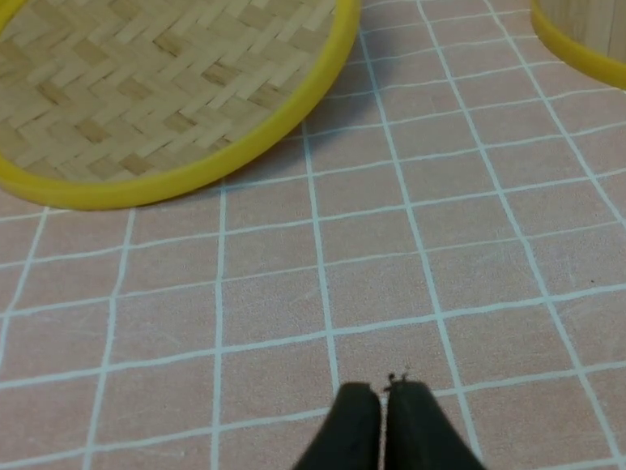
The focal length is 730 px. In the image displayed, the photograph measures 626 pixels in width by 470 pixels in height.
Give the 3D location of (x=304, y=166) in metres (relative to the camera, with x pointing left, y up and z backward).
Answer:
(0.005, 0.038, -0.405)

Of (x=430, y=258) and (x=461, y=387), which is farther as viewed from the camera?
(x=430, y=258)

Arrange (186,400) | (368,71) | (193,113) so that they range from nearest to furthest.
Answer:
(186,400) → (193,113) → (368,71)

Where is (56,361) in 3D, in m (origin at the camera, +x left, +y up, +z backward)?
(0.107, -0.053, -0.315)

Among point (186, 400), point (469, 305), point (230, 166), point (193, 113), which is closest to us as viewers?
point (186, 400)

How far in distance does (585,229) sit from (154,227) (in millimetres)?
212

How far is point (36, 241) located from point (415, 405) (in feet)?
1.033

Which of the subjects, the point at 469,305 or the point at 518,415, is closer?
the point at 518,415

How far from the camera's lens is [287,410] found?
0.282m

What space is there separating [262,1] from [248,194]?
0.481 ft

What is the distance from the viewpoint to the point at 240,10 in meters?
0.475

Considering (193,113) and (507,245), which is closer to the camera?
(507,245)

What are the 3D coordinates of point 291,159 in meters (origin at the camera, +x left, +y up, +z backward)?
(0.012, 0.042, -0.411)

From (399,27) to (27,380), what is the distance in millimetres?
342

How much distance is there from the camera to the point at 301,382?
29.1cm

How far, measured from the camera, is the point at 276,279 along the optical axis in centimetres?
33.8

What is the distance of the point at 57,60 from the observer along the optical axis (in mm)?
480

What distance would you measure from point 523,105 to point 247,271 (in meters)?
0.198

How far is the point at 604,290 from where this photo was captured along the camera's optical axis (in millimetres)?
309

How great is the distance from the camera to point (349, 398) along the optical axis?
0.358 ft

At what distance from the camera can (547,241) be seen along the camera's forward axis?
0.336 metres

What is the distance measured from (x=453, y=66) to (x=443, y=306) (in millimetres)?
212

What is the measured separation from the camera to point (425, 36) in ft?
1.651
